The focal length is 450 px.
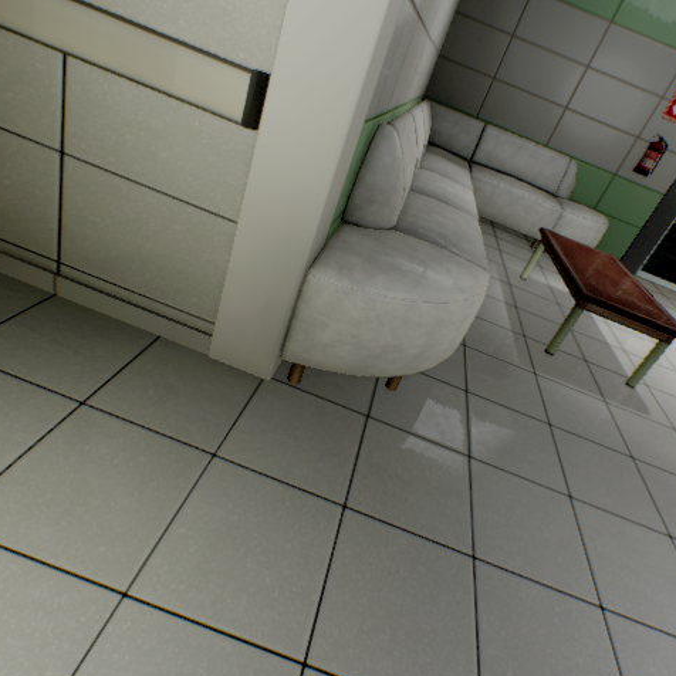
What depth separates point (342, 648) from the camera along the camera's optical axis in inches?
51.7

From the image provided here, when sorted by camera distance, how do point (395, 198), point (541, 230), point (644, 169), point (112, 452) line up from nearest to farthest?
point (112, 452), point (395, 198), point (541, 230), point (644, 169)

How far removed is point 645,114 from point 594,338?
3.61 m

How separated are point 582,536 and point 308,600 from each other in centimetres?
123

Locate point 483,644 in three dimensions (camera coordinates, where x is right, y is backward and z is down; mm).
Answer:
(451, -1430, 929)

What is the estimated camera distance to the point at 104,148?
1744 mm

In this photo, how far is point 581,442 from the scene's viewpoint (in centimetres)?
245

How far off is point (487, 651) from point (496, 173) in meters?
5.27

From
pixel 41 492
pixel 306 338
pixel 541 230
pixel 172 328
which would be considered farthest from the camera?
pixel 541 230

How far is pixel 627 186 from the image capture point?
18.7 feet

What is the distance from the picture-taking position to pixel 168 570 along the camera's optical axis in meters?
1.35

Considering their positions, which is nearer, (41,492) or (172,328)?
(41,492)

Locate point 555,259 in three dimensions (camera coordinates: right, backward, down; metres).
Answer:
(1.77, -3.51, -0.64)

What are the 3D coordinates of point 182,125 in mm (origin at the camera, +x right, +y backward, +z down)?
(-554, -1631, -770)

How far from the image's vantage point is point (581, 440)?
2.46 m

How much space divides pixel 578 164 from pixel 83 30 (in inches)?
236

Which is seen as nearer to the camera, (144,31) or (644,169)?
(144,31)

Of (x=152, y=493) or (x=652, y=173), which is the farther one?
(x=652, y=173)

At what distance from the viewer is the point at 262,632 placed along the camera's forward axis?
1.29 meters

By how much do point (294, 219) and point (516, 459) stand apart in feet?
4.99

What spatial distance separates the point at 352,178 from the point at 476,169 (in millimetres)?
3712

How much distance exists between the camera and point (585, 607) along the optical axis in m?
1.63

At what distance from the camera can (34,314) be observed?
199cm
